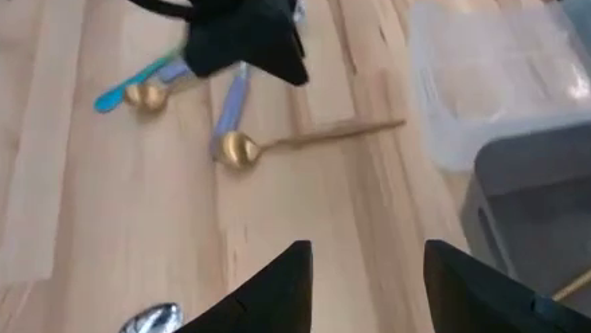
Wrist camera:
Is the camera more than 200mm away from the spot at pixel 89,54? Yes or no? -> Yes.
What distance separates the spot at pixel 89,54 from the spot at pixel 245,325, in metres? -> Roughly 0.499m.
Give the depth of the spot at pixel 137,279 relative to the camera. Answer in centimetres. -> About 35.9cm.
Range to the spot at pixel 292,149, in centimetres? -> It's about 40.7cm away.
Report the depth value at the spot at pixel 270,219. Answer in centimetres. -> I'd say 37.4cm.
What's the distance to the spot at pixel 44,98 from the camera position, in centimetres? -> I'd say 46.5cm.
